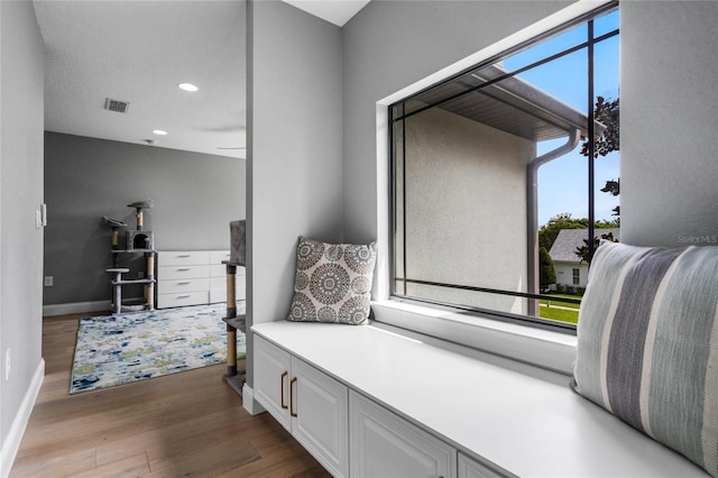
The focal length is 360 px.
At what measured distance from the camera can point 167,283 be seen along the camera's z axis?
5.02 m

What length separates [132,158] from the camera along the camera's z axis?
5.25m

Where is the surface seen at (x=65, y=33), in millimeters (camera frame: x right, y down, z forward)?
(-2005, -1407, 2471)

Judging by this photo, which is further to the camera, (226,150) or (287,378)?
(226,150)

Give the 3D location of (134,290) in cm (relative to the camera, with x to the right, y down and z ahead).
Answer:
(-330, 75, 531)

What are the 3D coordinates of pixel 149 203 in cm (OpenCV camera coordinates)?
(-290, -49, 501)

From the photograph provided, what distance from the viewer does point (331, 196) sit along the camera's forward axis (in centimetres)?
237

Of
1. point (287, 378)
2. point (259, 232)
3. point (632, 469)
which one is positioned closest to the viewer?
point (632, 469)

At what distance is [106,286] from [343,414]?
204 inches

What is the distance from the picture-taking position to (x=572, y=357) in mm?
1197

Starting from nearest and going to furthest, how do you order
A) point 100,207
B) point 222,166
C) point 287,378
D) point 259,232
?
point 287,378 < point 259,232 < point 100,207 < point 222,166

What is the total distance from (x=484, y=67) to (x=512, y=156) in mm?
441

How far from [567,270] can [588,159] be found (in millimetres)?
440

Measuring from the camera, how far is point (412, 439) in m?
0.99

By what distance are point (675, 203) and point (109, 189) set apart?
19.8 feet

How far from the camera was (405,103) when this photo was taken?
2158mm

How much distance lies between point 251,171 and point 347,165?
0.64 metres

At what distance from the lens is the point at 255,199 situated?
2041 mm

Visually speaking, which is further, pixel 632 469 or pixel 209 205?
pixel 209 205

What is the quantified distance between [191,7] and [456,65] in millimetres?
1688

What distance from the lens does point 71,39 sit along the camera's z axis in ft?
8.36

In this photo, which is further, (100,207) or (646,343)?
(100,207)

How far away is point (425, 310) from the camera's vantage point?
74.1 inches
